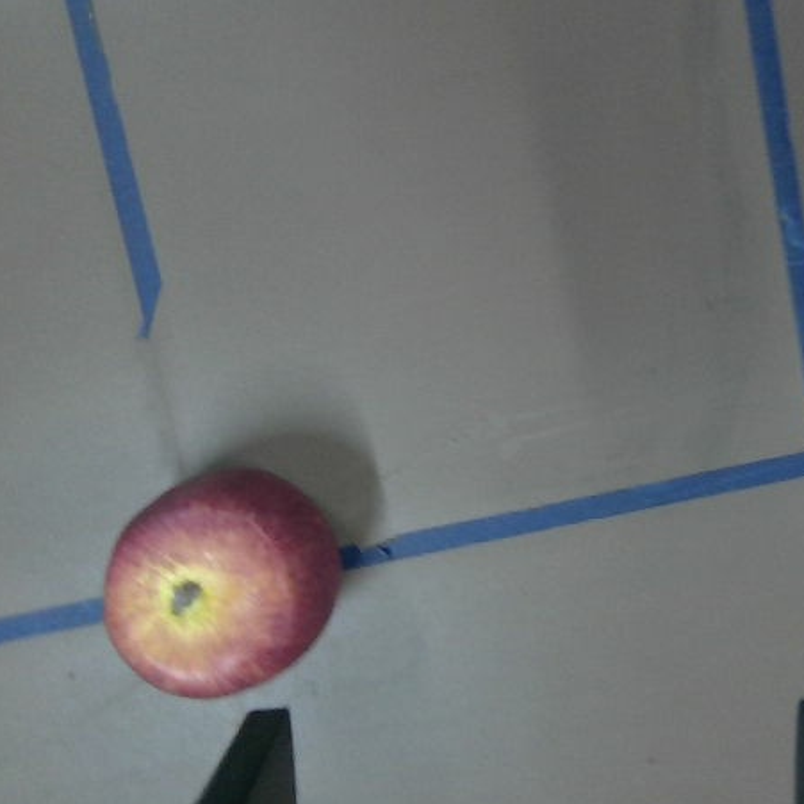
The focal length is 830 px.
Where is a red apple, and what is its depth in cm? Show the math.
Location: (221, 576)
Endpoints: (134, 669), (306, 497)
Size in pixels = sqrt((306 - 134)**2 + (669 - 497)**2) = 243 px
Physical size ~ 7.8 cm
Distance from the camera = focal length * physical size / size in pixels = 830 * 7.8 / 243 = 26.6 cm
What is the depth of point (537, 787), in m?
0.340
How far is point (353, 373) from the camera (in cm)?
31.5
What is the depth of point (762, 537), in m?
0.326
